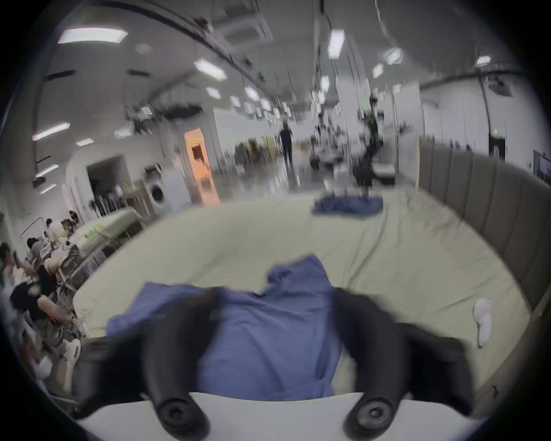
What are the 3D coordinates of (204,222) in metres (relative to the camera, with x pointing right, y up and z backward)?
(-0.414, -0.008, -0.894)

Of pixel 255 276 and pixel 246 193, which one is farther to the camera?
pixel 246 193

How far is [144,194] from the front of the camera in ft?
8.642

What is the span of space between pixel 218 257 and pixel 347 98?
6.423 meters

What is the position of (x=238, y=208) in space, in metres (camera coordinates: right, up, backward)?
(-0.236, 0.080, -1.013)

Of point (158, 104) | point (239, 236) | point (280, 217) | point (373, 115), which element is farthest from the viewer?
point (158, 104)

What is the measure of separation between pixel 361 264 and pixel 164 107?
8.568 m

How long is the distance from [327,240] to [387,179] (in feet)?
7.244

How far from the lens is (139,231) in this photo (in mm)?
1494

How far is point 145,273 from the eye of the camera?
51.3 centimetres

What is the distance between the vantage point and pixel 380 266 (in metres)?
0.387

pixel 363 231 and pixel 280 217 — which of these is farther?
pixel 280 217

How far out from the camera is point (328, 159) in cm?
365.3

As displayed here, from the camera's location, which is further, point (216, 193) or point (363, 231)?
point (216, 193)

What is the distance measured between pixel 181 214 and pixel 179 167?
2.109 m

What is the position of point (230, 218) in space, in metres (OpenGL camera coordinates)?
(-0.249, 0.013, -0.880)

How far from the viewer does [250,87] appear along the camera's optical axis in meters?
5.588

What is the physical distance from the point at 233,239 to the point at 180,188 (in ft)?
8.873

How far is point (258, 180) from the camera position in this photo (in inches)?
159.72

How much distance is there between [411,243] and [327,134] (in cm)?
372.1

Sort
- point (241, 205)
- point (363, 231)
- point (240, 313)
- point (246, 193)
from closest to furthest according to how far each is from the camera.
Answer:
point (240, 313), point (363, 231), point (241, 205), point (246, 193)

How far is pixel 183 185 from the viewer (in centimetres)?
277.8

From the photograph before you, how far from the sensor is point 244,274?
0.468 m
